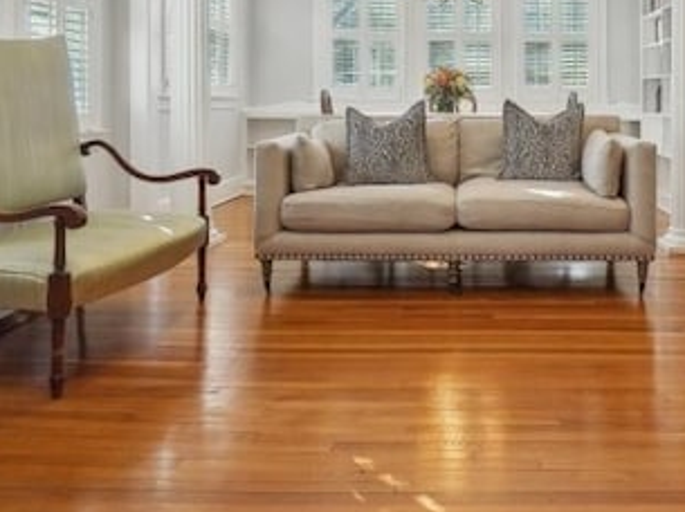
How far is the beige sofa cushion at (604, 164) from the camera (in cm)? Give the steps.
Endpoints: (604, 130), (599, 196)
Actual size: about 32.9 cm
Size in pixels = sqrt((604 - 599)^2 + (196 - 130)^2) = 66 px
Focal length: about 830 px
Depth = focal length * actual size / size in pixels = 830 * 32.9 / 66 = 413.7 cm
